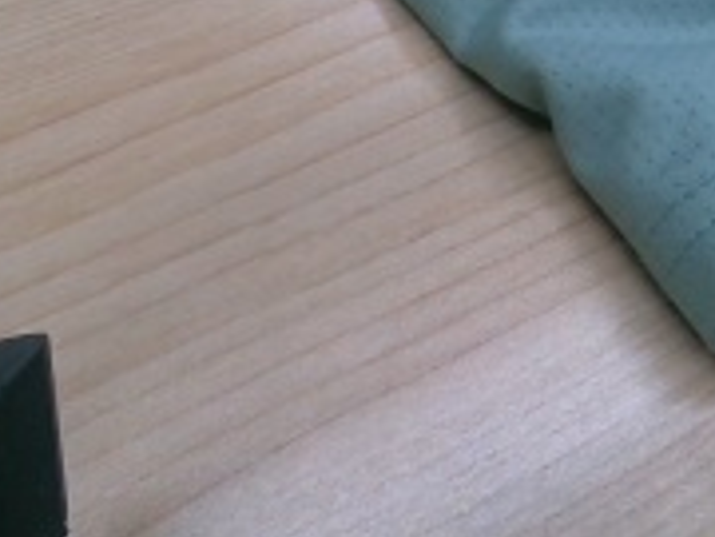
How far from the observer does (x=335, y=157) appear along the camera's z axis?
14.9 cm

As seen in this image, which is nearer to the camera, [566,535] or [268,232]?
[566,535]

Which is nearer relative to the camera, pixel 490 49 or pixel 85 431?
pixel 85 431

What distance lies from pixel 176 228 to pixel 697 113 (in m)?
0.083

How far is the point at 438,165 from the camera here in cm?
14.8

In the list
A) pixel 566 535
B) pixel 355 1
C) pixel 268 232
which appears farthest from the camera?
pixel 355 1

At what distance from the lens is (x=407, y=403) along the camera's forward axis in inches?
4.89

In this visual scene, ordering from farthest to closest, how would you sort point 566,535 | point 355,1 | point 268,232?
point 355,1 > point 268,232 > point 566,535

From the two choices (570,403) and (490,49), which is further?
(490,49)

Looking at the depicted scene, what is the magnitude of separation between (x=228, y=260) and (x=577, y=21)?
72 mm

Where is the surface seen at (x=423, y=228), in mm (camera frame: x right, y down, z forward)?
(10, -6, 141)

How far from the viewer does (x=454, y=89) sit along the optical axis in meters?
0.158

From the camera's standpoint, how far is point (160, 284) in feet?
0.438

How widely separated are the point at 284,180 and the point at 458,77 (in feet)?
0.129

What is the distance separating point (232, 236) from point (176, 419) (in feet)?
0.107

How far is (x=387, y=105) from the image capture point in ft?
0.510

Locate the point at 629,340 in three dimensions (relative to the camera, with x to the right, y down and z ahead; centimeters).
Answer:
(4.1, 1.1, 13.1)

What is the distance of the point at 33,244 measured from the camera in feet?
0.449

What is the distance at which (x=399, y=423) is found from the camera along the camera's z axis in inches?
4.83

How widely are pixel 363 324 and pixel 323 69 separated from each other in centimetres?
5.4

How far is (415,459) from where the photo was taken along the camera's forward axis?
4.71 inches

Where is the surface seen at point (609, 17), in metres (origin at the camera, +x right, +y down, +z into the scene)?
(0.043, -0.043, 0.151)

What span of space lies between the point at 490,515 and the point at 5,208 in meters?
0.091
